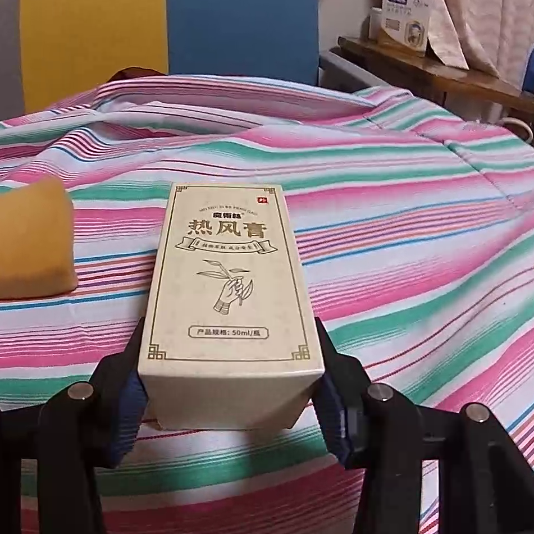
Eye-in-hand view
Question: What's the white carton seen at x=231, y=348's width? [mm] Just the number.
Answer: 49

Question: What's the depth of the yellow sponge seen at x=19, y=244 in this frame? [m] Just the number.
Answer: 0.154

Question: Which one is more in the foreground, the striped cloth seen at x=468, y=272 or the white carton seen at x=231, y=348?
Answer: white carton

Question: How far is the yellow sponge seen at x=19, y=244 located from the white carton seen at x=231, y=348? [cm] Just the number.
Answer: 12.8

